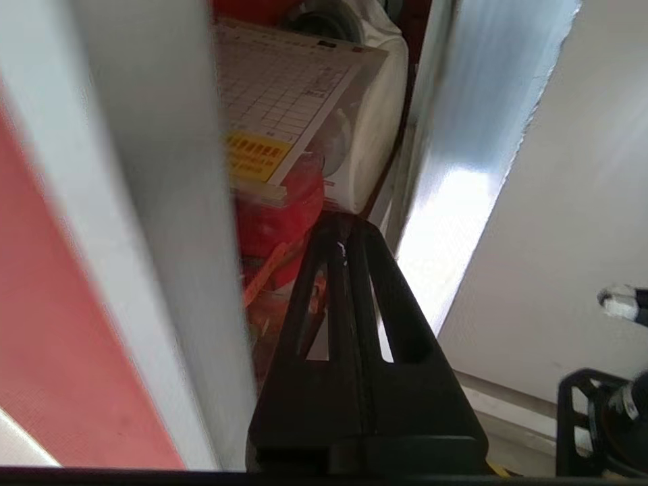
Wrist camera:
Between pixel (231, 413) and pixel (594, 320), how far is it (inches)? No need to be exact. 38
Pixel (131, 322) from pixel (522, 193), distance (inches)? No need to be exact. 32
what depth is pixel (231, 413) at
[inches] No need to be exact. 9
Let me know the depth of pixel (470, 306). [inches] No need to be exact. 41
If I'm looking through this camera, how far away is pixel (131, 322) (inches)? No need to be exact. 6
Which is nearer to the camera, would you say: pixel (144, 30) or pixel (594, 320)? pixel (144, 30)
